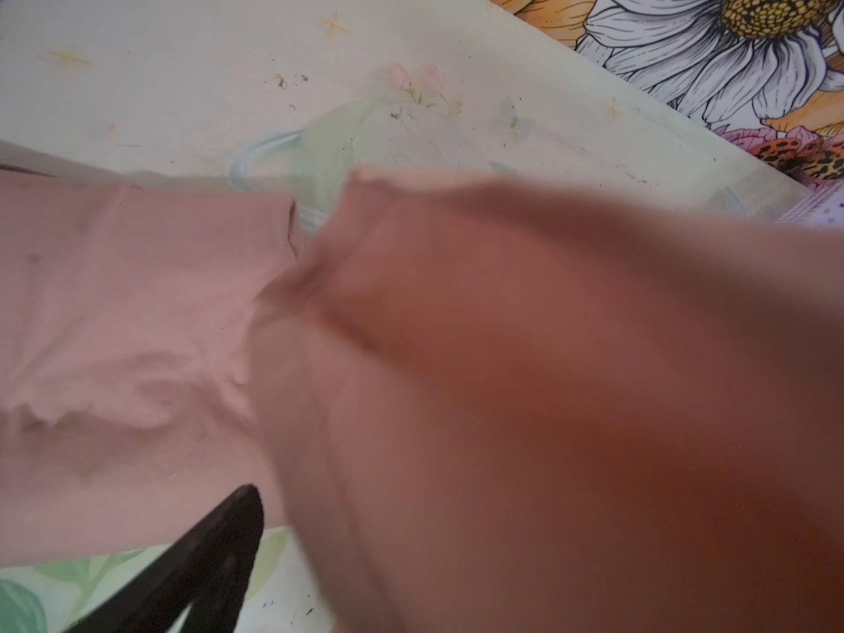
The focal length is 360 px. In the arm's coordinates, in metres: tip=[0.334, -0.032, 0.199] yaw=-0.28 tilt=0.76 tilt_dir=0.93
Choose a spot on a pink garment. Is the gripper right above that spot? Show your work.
Pink garment: at (103, 286)
Spot straight below the gripper: (354, 438)
Error right in the image ~ -0.149 m
Error up in the image ~ 0.086 m
Image right, in the arm's axes = (cos(yaw), sin(yaw)) = (cos(-0.28), sin(-0.28)) = (0.961, -0.276)
Image up, in the arm's axes = (-sin(yaw), cos(yaw)) = (0.276, 0.961)
Move = error right * image right + error up * image up = -0.149 * (0.961, -0.276) + 0.086 * (0.276, 0.961) = (-0.119, 0.124) m
Goal = tip + move = (0.334, -0.032) + (-0.119, 0.124) = (0.215, 0.092) m
Distance to move = sqrt((-0.119)**2 + 0.124**2) = 0.172 m
Lined up (within 0.02 m)? 0.172 >= 0.02, so no
